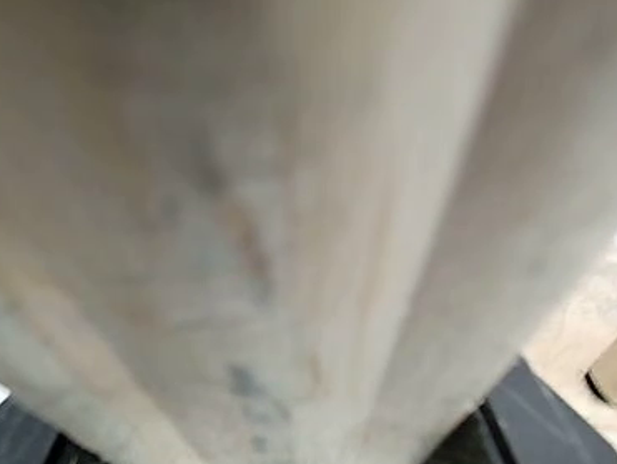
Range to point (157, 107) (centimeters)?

3.1 centimeters

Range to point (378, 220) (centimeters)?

3.8 centimeters

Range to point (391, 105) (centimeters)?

3.2 centimeters

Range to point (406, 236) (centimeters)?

3.9 centimeters

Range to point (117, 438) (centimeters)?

6.0 centimeters

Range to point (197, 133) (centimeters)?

3.2 centimeters

